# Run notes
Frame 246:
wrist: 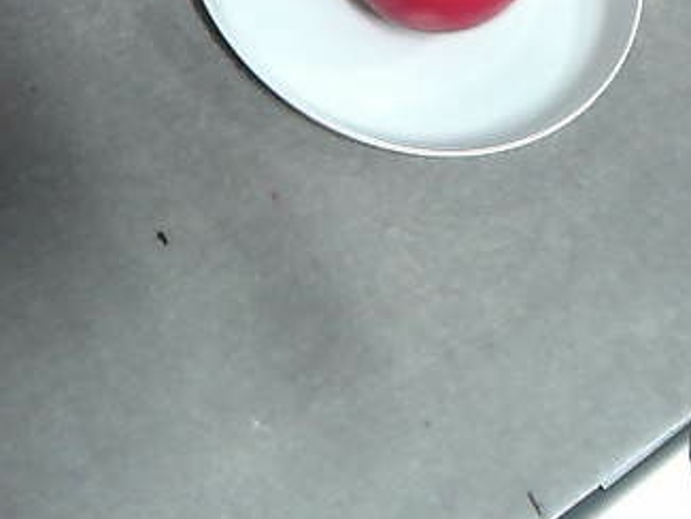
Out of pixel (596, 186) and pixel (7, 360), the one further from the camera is pixel (596, 186).
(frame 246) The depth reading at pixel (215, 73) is 35.9 centimeters.
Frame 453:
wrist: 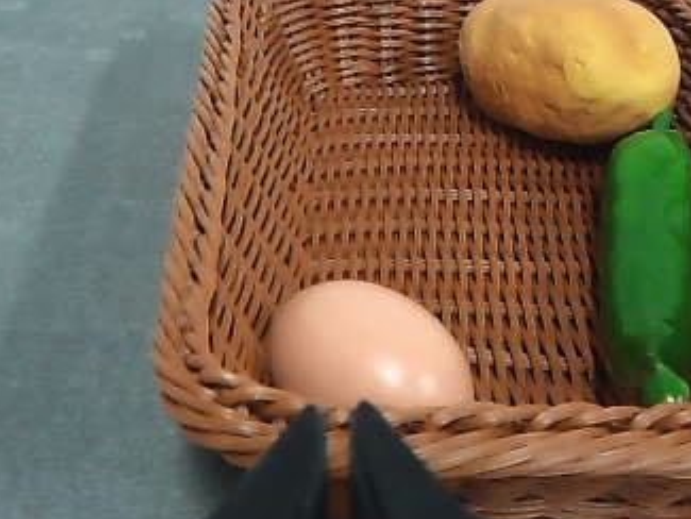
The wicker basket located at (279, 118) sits 36.6 centimeters from the camera.
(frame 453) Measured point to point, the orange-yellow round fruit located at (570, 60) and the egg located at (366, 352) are 16.4 centimeters apart.
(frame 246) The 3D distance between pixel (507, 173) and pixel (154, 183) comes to 13.6 centimeters.
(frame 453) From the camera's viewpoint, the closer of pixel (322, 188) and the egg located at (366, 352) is the egg located at (366, 352).
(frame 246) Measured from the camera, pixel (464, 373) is 35.0 centimeters away.
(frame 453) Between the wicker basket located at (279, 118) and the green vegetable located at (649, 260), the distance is 14.8 centimeters.
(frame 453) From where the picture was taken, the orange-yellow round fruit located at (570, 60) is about 34.7 centimeters away.
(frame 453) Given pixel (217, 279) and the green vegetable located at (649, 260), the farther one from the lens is the green vegetable located at (649, 260).
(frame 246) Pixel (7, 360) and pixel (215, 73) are 12.7 centimeters apart.
